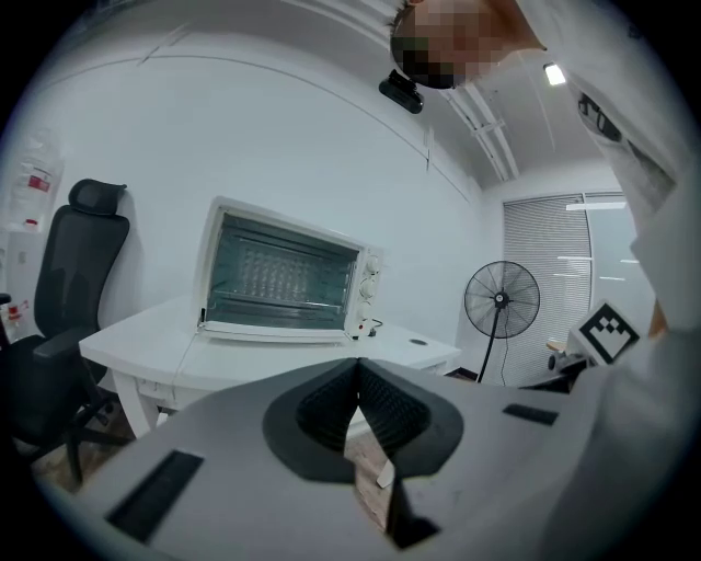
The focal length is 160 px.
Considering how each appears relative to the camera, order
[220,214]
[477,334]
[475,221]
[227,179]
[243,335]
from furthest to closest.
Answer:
[475,221] > [477,334] > [227,179] > [243,335] > [220,214]

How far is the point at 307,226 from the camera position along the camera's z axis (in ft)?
1.071

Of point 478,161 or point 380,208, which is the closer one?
point 380,208

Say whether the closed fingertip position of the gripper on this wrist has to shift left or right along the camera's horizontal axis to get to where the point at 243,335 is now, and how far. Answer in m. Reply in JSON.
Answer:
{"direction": "left", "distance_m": 0.218}

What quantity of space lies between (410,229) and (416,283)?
1.307 ft

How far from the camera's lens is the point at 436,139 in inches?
50.04

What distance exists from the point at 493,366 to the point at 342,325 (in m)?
1.953

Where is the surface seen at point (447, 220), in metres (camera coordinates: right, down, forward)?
(0.892, -0.550, 1.358)

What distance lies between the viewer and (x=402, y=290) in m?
1.114

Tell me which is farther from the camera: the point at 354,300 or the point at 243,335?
the point at 354,300

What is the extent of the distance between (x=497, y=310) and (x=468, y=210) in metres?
1.138

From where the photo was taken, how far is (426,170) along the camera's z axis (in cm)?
118.7

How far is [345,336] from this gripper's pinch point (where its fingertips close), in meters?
0.305

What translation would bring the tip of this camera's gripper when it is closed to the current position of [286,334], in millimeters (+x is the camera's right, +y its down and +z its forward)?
(-145, 63, 217)

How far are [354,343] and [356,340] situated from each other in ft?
0.092

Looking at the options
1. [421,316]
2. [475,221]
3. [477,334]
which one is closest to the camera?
[421,316]

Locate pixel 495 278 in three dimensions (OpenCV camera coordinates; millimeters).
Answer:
(1429, -10, 1329)

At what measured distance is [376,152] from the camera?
930mm

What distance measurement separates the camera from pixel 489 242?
1702mm

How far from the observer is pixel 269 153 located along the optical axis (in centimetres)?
63.9

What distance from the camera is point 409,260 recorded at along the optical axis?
1.129 metres

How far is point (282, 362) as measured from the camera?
26.6cm

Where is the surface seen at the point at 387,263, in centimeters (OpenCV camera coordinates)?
(22.8, -10.4, 103.1)

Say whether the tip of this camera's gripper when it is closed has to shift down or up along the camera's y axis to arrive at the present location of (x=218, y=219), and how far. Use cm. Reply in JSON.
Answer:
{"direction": "up", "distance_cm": 16.2}

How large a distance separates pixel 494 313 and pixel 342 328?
66.37 inches

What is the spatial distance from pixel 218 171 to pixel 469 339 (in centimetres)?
249.3

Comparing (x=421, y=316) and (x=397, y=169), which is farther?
(x=421, y=316)
